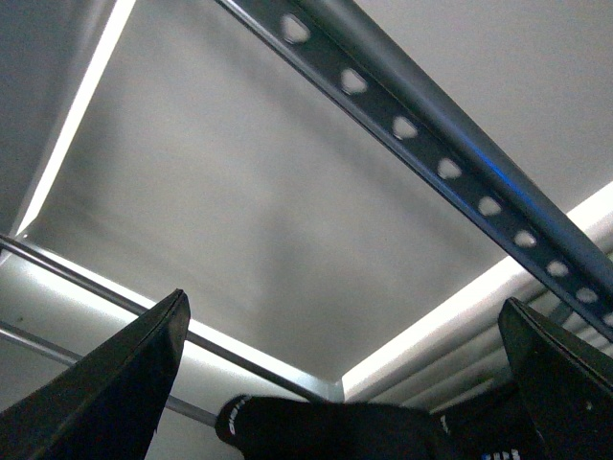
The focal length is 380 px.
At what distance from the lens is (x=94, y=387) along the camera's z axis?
6.6 centimetres

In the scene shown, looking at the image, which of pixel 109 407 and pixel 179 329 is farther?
pixel 179 329

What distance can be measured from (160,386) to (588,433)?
0.09 m

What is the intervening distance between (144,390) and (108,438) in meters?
0.01

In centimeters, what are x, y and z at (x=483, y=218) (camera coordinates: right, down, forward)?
(15.5, -1.5, 33.2)

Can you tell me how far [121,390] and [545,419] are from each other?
89mm

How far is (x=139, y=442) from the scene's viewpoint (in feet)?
0.26

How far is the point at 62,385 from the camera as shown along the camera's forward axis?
6.6 cm

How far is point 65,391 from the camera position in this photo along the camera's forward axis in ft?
0.21

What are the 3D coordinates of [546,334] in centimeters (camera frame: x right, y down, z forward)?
(5.2, 2.2, 8.2)

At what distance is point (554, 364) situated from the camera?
3.15 inches

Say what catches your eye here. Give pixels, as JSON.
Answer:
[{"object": "T-shirt", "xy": [326, 431]}, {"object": "rail", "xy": [431, 144]}]

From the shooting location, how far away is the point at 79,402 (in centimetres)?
6.3

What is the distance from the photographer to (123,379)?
0.233 ft

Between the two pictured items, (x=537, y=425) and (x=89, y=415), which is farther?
(x=537, y=425)

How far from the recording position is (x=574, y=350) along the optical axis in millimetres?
77
